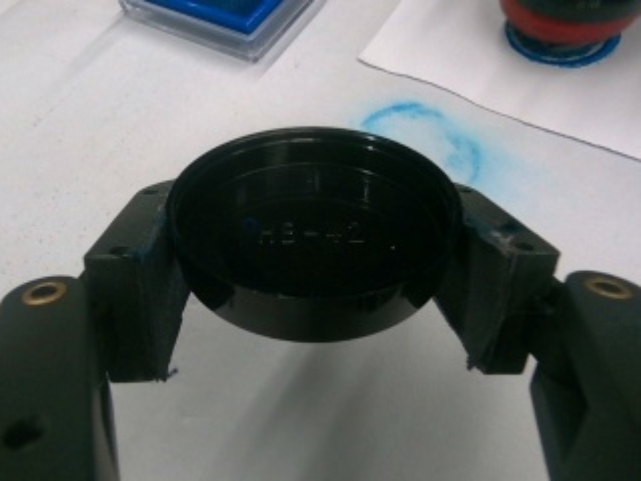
Input: farther from camera: the white paper sheet at pixel (579, 95) than the round black cap at pixel (313, 227)?
[A] No
[B] Yes
Output: B
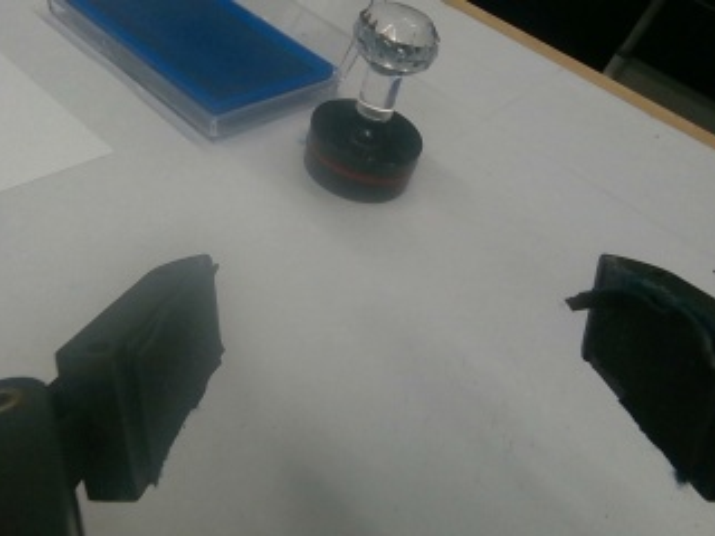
Input: farther from camera: pixel (182, 251) than the stamp at pixel (372, 128)?
[A] No
[B] Yes
Output: A
